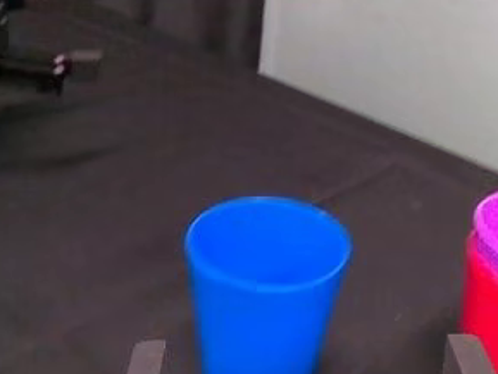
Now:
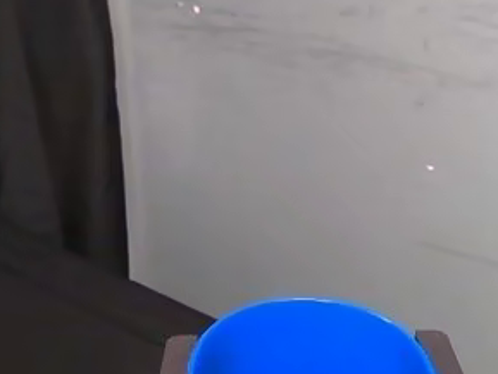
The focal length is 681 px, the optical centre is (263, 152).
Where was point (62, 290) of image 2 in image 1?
[239, 89]
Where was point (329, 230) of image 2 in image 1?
[463, 91]
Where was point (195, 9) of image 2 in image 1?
out of view
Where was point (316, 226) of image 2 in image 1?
[449, 87]
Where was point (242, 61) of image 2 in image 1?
out of view
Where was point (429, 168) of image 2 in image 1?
out of view
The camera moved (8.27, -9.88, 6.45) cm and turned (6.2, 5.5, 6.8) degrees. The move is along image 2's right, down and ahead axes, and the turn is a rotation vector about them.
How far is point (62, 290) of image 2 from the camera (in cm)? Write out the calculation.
Same point in image 1: (239, 89)
Lens distortion: small
Corrected for the turn = (239, 89) rotated by (-6.2, -5.5, -6.8) degrees = (170, 170)
Disparity in y = 170 - 290 = -120 px
Pixels from centre = 170 - 152 = 18 px
Depth = (focal length * move down - pixels from centre * move ahead) / disparity = (681 * (-9.88) - 18 * 6.45) / (-120) = (-6728.28 - 116.1) / (-120) = -6844.38 / (-120) = 57.0 cm
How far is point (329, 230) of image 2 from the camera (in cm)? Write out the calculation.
Same point in image 1: (463, 91)
Lens distortion: small
Corrected for the turn = (463, 91) rotated by (-6.2, -5.5, -6.8) degrees = (389, 147)
Disparity in y = 147 - 230 = -83 px
Pixels from centre = 147 - 152 = -5 px
Depth = (focal length * move down - pixels from centre * move ahead) / disparity = (681 * (-9.88) - (-5) * 6.45) / (-83) = (-6728.28 - (-32.25)) / (-83) = -6696.03 / (-83) = 80.7 cm
